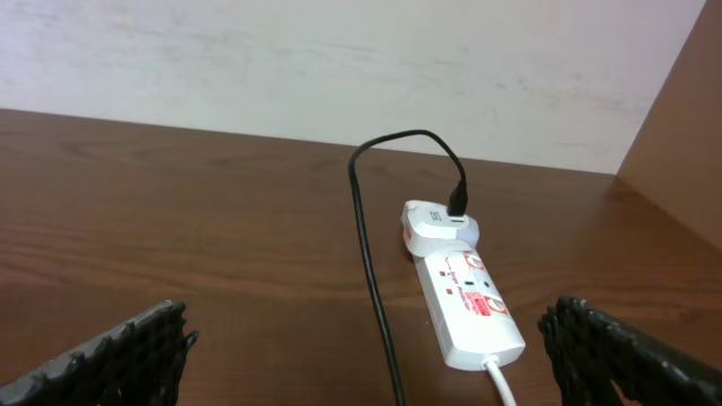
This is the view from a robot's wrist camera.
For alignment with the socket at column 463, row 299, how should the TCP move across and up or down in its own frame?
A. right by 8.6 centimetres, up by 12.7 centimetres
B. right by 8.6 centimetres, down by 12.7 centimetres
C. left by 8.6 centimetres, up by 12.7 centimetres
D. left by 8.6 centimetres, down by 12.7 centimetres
B.
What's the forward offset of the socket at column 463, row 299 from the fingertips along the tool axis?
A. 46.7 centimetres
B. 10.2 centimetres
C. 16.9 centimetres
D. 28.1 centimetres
C.
